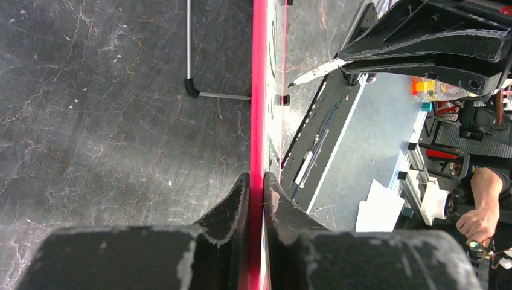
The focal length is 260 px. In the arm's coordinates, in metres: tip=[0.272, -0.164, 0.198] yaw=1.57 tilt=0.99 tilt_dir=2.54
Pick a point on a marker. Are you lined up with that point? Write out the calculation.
Marker: at (329, 66)
Spot straight below the gripper: (147, 147)
Gap right in the picture ≈ 0.132 m
Gap up in the picture ≈ 0.083 m
Picture right, in the arm's axes = (cos(yaw), sin(yaw)) = (cos(1.57), sin(1.57)) = (0.001, 1.000)
Picture up, in the arm's axes = (-sin(yaw), cos(yaw)) = (-1.000, 0.001)
Move = gap right · picture right + gap up · picture up = 0.132 · (0.001, 1.000) + 0.083 · (-1.000, 0.001) = (-0.083, 0.132) m
New position = tip + move = (0.272, -0.164) + (-0.083, 0.132) = (0.189, -0.032) m
Length of the move = √((-0.083)² + 0.132²) = 0.156 m
Lined up (within 0.02 m)? 0.156 ≥ 0.02, so no
